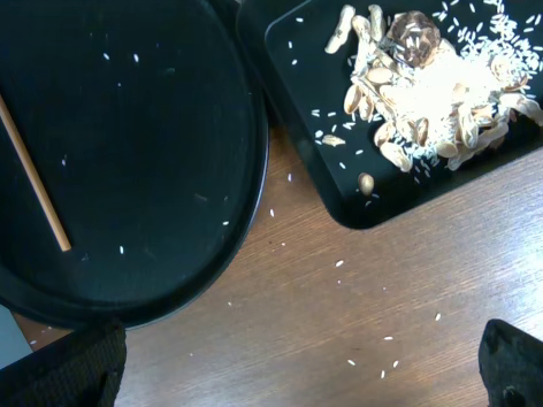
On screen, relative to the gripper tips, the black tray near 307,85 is higher.
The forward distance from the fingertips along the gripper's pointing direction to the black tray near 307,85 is 23.9 cm.
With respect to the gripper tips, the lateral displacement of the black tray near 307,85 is 0.4 cm right.
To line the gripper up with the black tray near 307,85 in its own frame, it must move 3.0 cm up.
